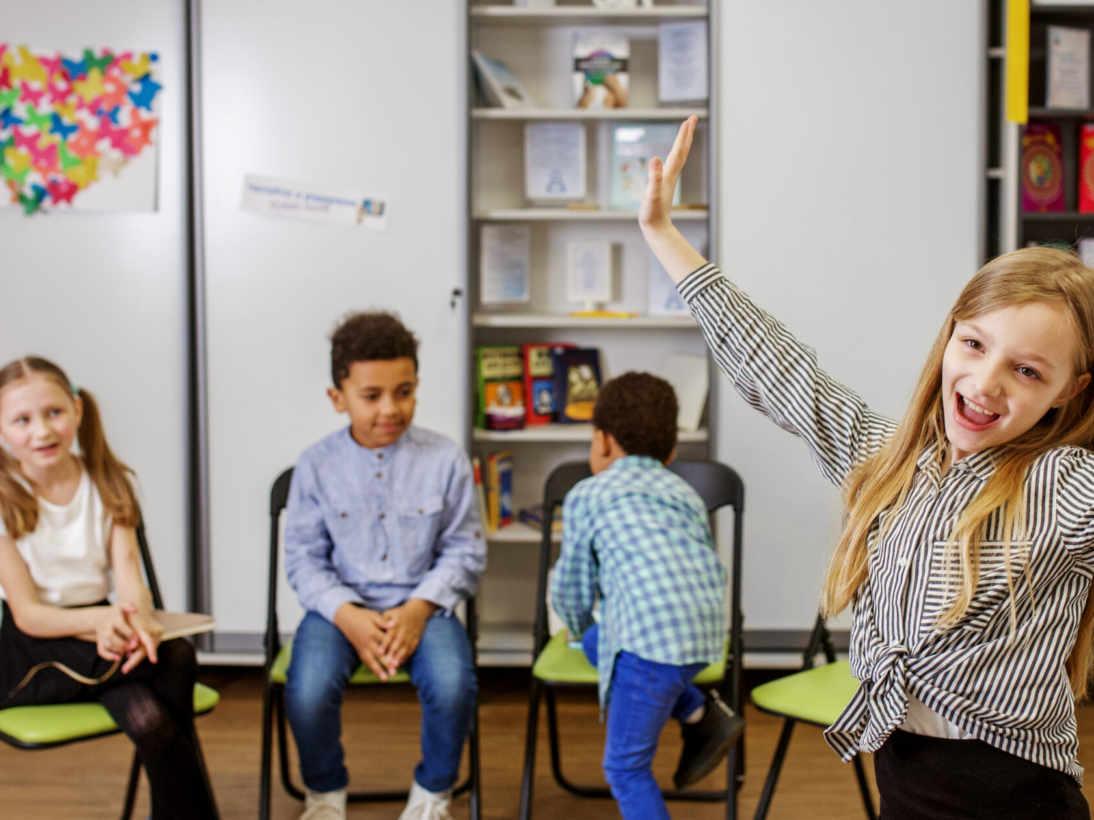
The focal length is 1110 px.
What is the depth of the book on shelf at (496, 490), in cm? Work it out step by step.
Edge pixels: (498, 452), (499, 529)
Real size ~ 24.1 cm
Size in the image = sqrt((499 - 498)**2 + (529 - 452)**2) = 77 px
Distance = focal length * real size / size in the image = 1110 * 24.1 / 77 = 347.4 cm
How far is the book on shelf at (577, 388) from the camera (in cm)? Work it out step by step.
Edge pixels: (577, 347), (579, 421)
Real size ~ 23.8 cm
Size in the image = sqrt((579 - 577)**2 + (421 - 347)**2) = 74 px
Distance = focal length * real size / size in the image = 1110 * 23.8 / 74 = 357.0 cm
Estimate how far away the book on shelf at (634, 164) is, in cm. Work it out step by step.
Edge pixels: (637, 123), (637, 209)
Real size ~ 27.2 cm
Size in the image = 209 - 123 = 86 px
Distance = focal length * real size / size in the image = 1110 * 27.2 / 86 = 351.1 cm
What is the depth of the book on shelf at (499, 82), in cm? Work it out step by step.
Edge pixels: (474, 50), (518, 108)
Real size ~ 22.2 cm
Size in the image = sqrt((518 - 474)**2 + (108 - 50)**2) = 73 px
Distance = focal length * real size / size in the image = 1110 * 22.2 / 73 = 337.6 cm
